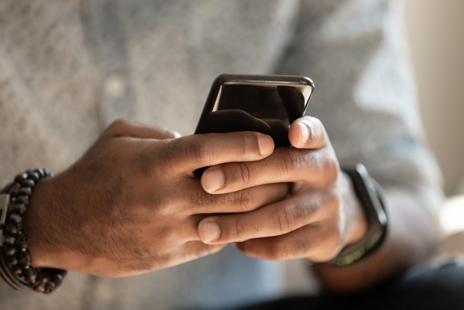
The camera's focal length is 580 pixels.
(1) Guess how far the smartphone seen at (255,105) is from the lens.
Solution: 36.9 centimeters
